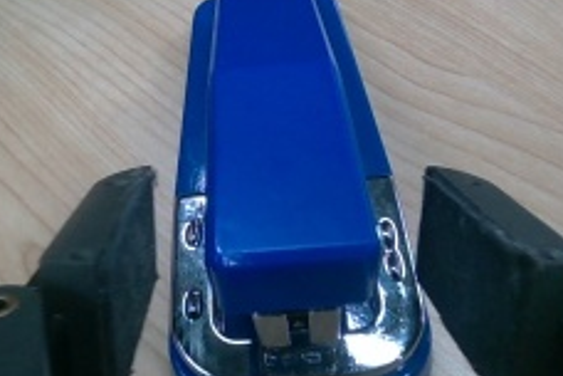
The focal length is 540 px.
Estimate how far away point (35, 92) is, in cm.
18.2
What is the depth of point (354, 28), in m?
0.184
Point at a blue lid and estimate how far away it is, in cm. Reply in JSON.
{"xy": [292, 238], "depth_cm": 7.4}
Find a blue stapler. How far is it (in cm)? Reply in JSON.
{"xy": [302, 335], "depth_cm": 10.0}
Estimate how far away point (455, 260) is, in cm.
8.4
